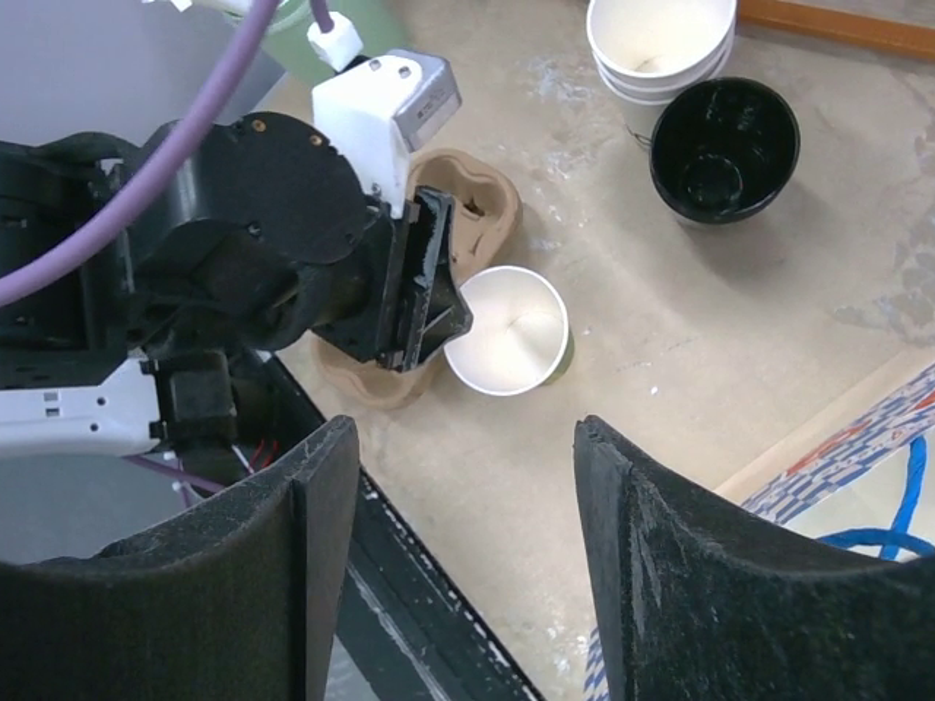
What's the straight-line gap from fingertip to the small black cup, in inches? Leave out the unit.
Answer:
15.9
